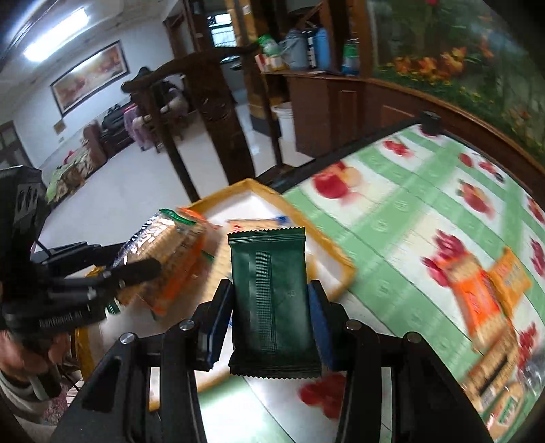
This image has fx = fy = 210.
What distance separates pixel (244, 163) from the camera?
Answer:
0.67 meters
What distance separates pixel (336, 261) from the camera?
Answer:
0.19 meters
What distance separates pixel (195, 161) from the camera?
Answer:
2.07 meters
